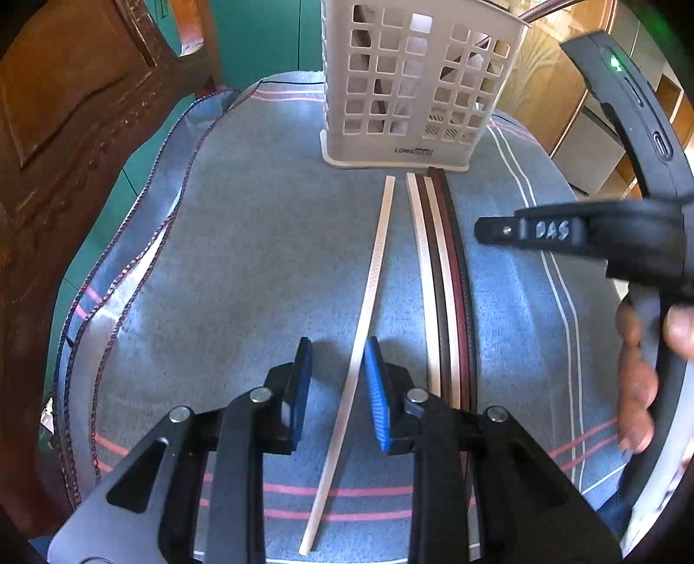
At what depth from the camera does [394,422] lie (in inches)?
2.69

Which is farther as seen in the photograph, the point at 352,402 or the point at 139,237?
the point at 139,237

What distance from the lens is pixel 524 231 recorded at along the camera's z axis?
130 millimetres

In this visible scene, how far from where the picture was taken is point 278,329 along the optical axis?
0.424 ft

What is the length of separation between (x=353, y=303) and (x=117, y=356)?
13.3 cm

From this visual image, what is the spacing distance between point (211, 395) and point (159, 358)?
34mm

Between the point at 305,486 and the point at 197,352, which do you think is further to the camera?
the point at 197,352

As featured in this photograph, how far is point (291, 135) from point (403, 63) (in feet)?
0.384

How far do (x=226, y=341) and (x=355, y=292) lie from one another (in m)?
0.072

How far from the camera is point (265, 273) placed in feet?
0.469

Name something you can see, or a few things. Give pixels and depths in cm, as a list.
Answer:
- white slotted utensil holder [416, 82]: 13.5 cm
- lone pale chopstick [369, 313]: 13.8 cm
- cloth-covered bench [243, 260]: 14.5 cm

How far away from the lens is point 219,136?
7.66 inches

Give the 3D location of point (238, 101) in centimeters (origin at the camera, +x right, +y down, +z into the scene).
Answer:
(-10.4, -19.2, 22.4)

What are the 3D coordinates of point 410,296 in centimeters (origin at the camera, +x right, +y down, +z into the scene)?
(4.1, 0.9, 14.4)

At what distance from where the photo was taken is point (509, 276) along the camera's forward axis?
0.154m

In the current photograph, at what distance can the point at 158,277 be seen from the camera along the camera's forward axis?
129 millimetres

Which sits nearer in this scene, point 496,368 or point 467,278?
point 496,368

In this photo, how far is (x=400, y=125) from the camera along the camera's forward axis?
16.8 centimetres
